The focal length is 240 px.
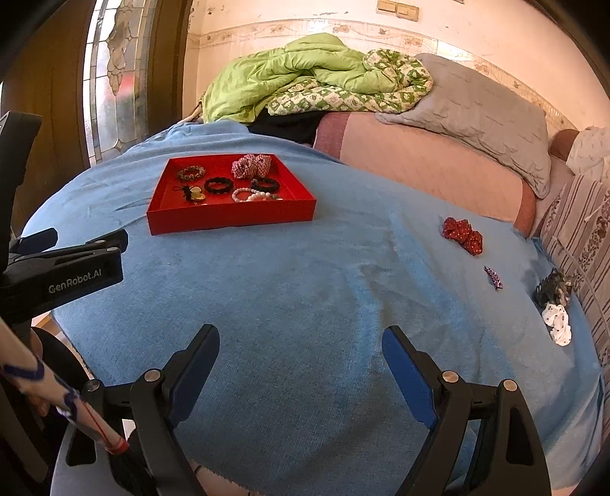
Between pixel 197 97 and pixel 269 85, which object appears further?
pixel 197 97

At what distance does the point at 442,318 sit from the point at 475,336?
50mm

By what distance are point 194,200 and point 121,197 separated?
16.3cm

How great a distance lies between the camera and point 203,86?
0.95 m

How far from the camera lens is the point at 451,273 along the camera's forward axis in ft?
0.97

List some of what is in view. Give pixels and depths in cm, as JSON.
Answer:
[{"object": "green quilt", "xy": [289, 68], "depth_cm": 59.5}, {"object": "red tray", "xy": [228, 217], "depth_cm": 29.5}, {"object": "blue cloth", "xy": [305, 289], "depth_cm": 23.5}, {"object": "red scrunchie", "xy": [461, 234], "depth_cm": 34.8}]

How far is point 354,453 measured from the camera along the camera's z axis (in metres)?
0.12

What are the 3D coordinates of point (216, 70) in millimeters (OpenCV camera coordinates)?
(-453, -1027, 874)

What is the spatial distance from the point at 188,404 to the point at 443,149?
0.78 meters

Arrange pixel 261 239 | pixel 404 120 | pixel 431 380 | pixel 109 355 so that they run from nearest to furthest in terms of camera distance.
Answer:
pixel 431 380 < pixel 109 355 < pixel 261 239 < pixel 404 120

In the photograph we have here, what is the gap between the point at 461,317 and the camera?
0.745ft

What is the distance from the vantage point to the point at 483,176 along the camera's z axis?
52.0cm

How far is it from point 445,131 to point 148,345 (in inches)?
32.21

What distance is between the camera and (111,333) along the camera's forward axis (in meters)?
0.16

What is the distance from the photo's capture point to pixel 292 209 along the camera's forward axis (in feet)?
1.06

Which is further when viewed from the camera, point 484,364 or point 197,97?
point 197,97

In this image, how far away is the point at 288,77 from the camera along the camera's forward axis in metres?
0.63

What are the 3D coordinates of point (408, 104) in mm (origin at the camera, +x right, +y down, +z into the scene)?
(323, -476, 529)
